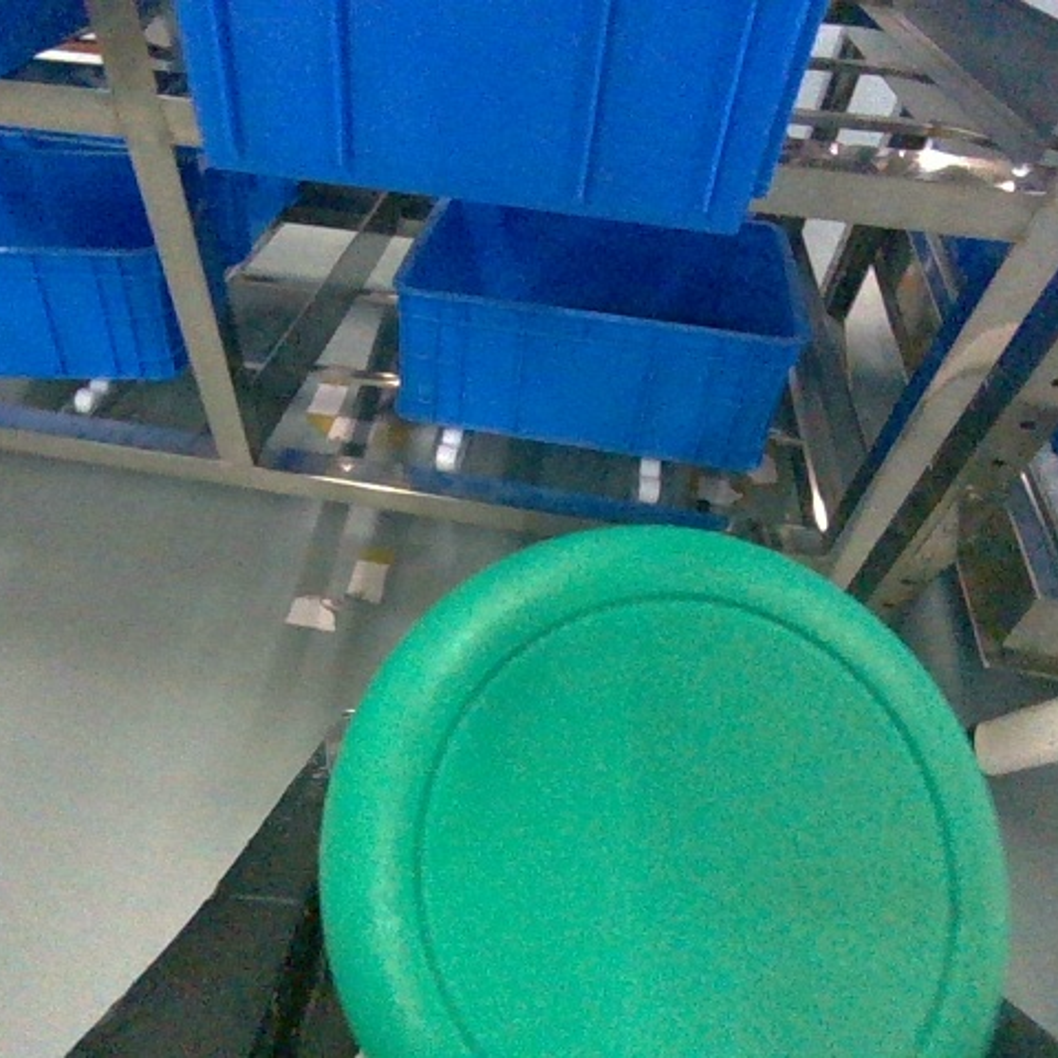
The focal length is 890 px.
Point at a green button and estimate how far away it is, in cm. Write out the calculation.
Position in the image: (673, 836)
Edge pixels: (327, 792), (988, 792)
Span in the image = 988 − 327 = 661 px
Actual span ≈ 5.0 cm
Depth = focal length × actual span ÷ span in the image = 890 × 5.0 ÷ 661 = 6.7 cm
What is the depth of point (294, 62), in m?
0.474
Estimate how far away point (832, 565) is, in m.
0.914
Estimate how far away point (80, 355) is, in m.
1.047
